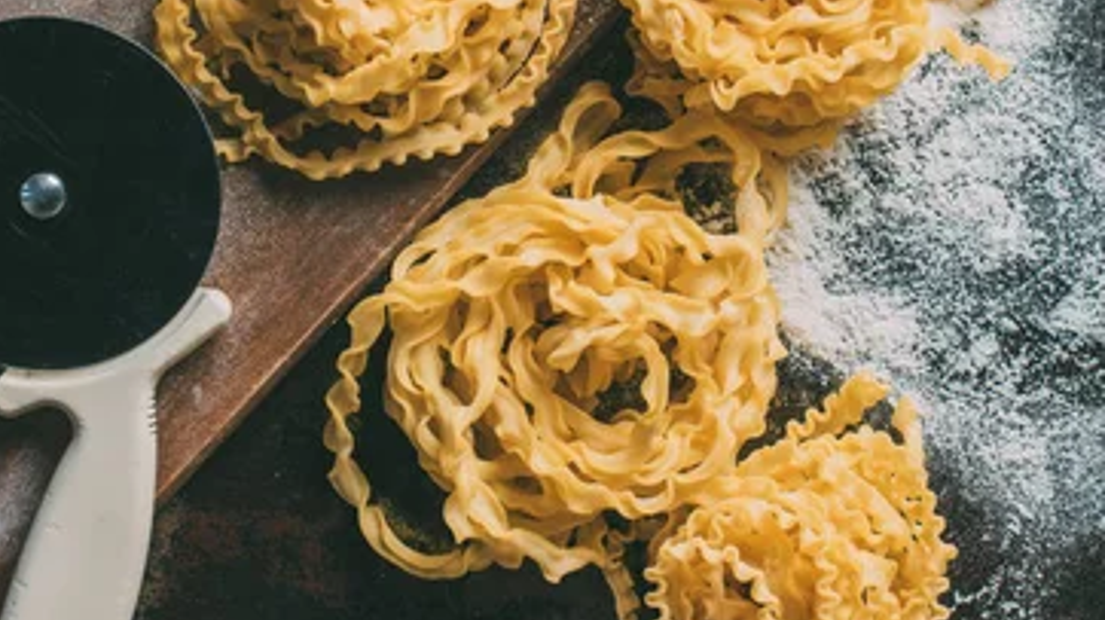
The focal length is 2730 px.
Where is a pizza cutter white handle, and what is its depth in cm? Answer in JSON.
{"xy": [77, 557], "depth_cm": 63.8}
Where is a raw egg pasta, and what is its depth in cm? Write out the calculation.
Location: (572, 349)
Opposite edges: (383, 551), (749, 142)
Size in pixels = √((749 − 383)² + (551 − 142)²) = 549 px
Actual size ≈ 13.0 cm
Depth = focal length × actual size ÷ size in pixels = 2730 × 13.0 ÷ 549 = 64.6 cm
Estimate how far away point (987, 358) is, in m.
0.693
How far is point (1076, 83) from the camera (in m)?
0.692
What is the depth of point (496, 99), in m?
0.654
